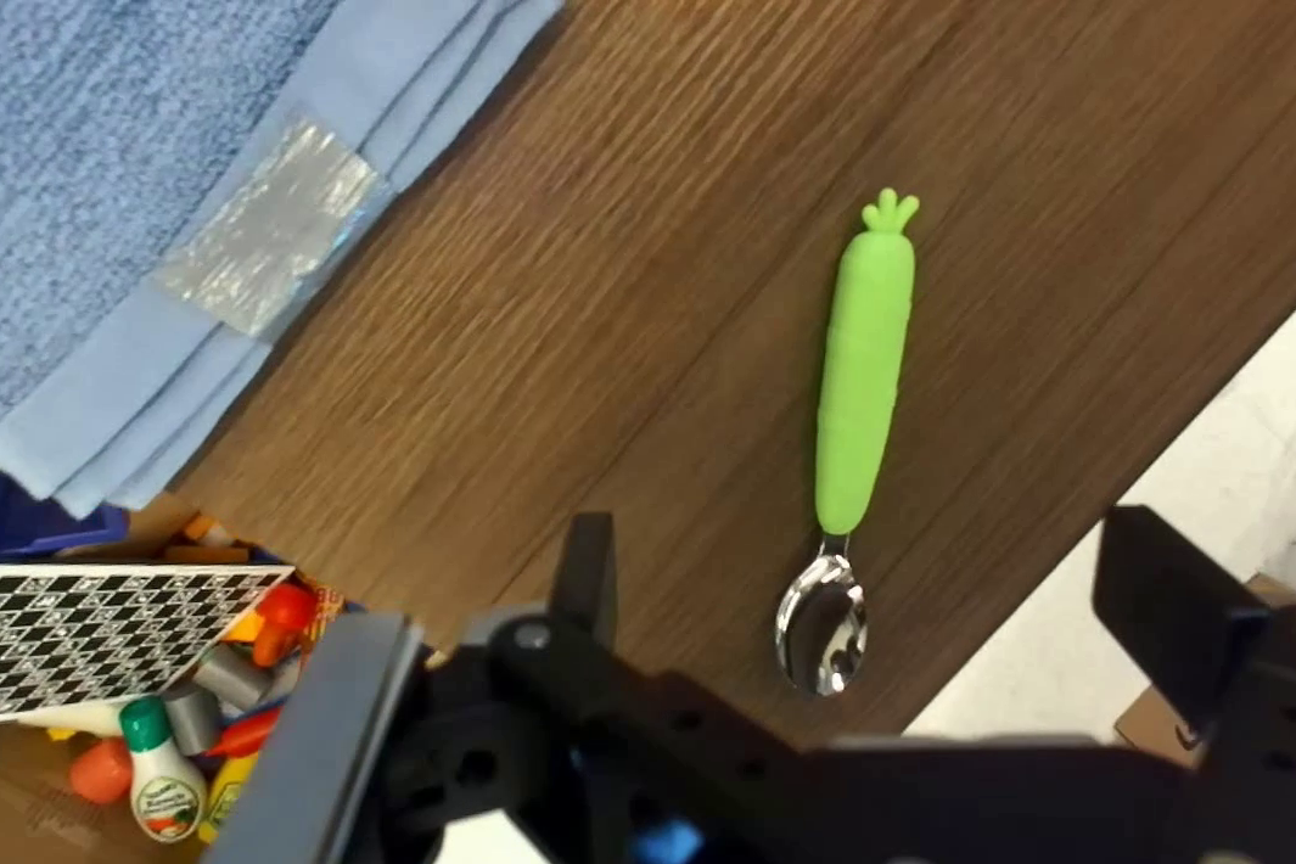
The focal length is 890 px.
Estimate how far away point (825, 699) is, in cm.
29.7
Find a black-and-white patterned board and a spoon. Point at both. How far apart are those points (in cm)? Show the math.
Black-and-white patterned board: at (54, 634), depth ~ 67.6 cm
Spoon: at (822, 612), depth ~ 28.0 cm
Offset across the image ~ 53.9 cm
Depth offset = 67.6 - 28.0 = 39.6 cm
Distance = sqrt(offset across the image**2 + depth offset**2) = sqrt(53.9**2 + 39.6**2) = 66.9 cm
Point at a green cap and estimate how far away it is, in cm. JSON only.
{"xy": [146, 722], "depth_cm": 81.9}
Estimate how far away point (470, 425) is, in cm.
24.2
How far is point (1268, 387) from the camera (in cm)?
109.3
